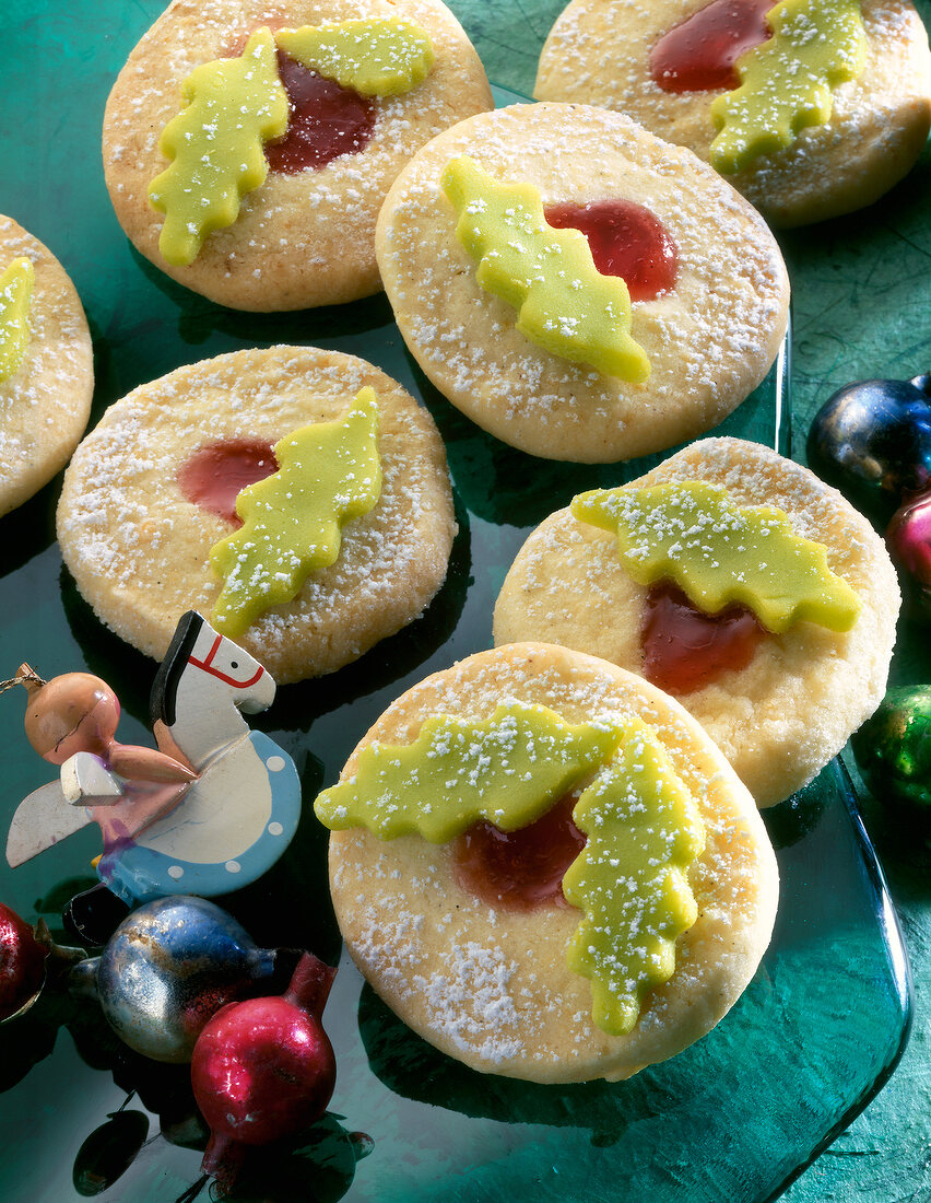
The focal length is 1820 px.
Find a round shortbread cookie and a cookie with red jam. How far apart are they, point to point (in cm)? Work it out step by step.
Round shortbread cookie: pixel (523, 954), depth ≈ 24.8 cm
Cookie with red jam: pixel (549, 867), depth ≈ 25.3 cm
Gap in the image plane ≈ 1.2 cm
Depth gap = 25.3 − 24.8 = 0.5 cm
Total distance = √(gap in the image plane² + depth gap²) = √(1.2² + 0.5²) = 1.3 cm
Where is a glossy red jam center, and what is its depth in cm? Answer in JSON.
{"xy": [624, 243], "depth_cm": 31.3}
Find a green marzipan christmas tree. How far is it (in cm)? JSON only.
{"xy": [632, 878], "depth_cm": 23.8}
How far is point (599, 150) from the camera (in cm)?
32.2
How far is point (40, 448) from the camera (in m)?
0.31
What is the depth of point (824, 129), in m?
0.34
